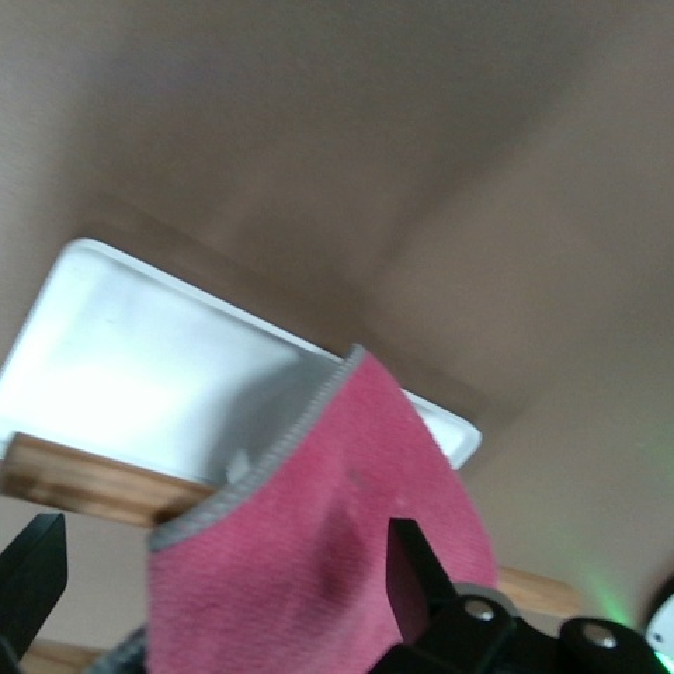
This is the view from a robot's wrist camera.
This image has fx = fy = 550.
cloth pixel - (329, 534)
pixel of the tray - (134, 381)
